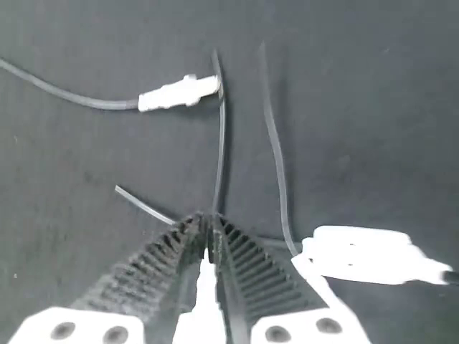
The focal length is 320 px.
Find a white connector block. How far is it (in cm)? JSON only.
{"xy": [187, 91], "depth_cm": 20.7}
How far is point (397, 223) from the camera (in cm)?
20.9
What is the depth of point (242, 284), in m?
0.090
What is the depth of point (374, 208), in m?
0.209
